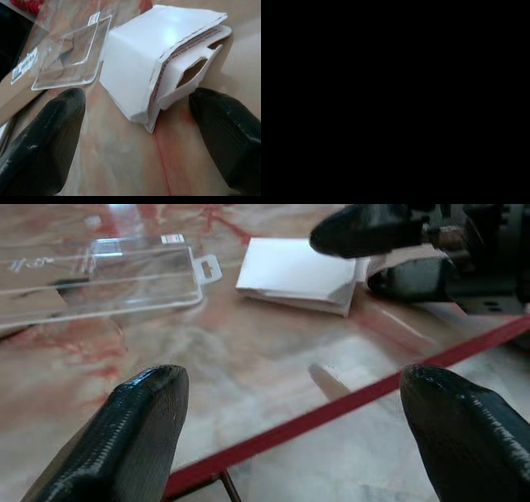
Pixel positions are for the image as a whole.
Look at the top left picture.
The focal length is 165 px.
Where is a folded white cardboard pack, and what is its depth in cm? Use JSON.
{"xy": [163, 57], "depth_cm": 9.2}
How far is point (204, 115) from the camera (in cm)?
8.3
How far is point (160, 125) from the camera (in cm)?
11.6
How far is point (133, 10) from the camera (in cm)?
19.8
